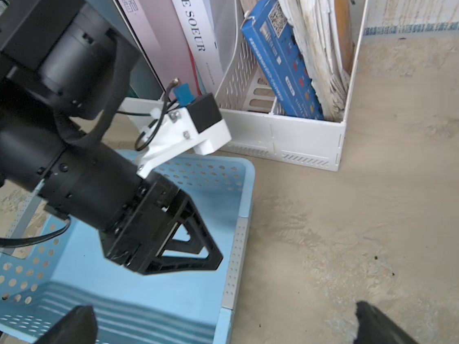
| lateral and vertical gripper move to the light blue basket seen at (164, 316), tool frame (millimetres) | 73 left / 211 down |
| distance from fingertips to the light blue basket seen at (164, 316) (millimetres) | 274 |
